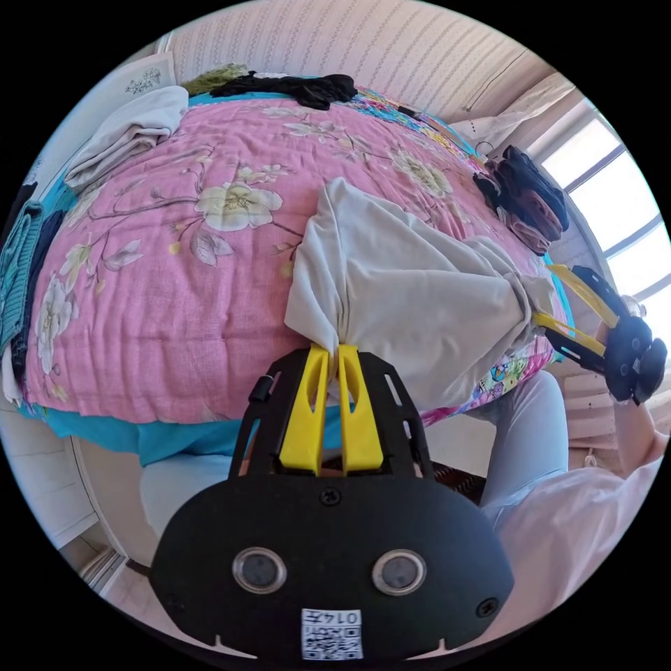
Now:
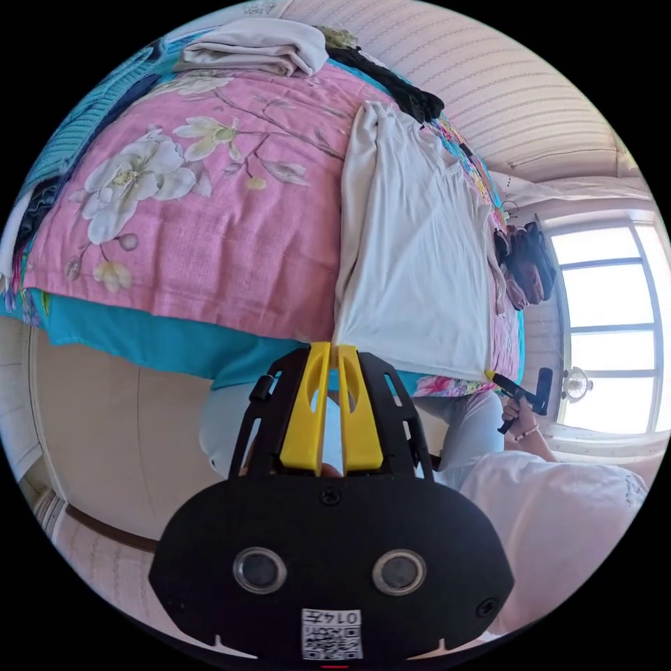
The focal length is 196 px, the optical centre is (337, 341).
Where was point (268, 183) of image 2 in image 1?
[107, 280]
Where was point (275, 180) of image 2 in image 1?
[112, 273]
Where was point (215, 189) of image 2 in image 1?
[80, 308]
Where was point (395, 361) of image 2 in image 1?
hidden
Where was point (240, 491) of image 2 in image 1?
on the gripper
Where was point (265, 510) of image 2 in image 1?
on the gripper
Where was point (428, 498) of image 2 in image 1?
on the gripper
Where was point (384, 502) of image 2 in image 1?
on the gripper
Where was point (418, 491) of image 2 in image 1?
on the gripper
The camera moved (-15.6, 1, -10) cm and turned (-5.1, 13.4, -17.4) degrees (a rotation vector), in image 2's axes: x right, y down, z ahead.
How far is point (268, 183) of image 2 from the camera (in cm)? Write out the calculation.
In image 1: (107, 280)
Lens distortion: too large to triangulate
Depth ~ 14.4 cm
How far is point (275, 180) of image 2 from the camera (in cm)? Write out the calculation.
In image 1: (112, 273)
Lens distortion: too large to triangulate
Depth ~ 14.7 cm
